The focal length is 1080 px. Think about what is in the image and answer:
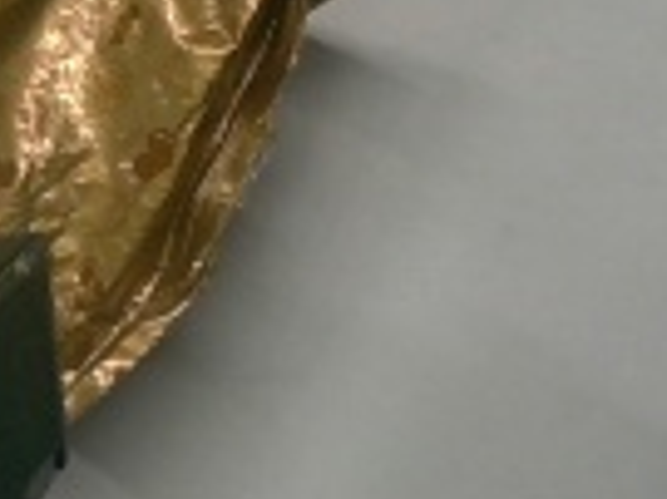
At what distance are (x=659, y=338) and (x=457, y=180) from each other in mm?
36

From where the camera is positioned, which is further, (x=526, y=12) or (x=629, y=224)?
(x=526, y=12)

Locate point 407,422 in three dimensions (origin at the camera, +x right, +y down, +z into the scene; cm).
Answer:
(0.9, 2.2, 13.4)

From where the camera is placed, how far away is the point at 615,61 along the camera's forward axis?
152mm

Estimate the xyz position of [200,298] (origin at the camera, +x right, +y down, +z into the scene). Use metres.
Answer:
(-0.018, 0.007, 0.150)

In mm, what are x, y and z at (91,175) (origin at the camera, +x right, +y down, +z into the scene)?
(-28, -9, 130)

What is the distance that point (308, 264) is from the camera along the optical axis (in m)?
0.148

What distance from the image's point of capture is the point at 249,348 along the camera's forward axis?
145 mm

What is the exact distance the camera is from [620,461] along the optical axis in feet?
0.413

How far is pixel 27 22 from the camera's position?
0.447ft

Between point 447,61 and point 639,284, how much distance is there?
46 millimetres

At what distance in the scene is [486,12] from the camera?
161 mm

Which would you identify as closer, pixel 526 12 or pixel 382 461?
pixel 382 461

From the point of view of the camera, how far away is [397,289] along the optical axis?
0.143 m

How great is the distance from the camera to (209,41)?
0.133 m

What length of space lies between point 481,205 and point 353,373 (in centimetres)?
2.9

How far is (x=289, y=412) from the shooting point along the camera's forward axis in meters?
0.139

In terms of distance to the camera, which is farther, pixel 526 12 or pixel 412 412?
pixel 526 12
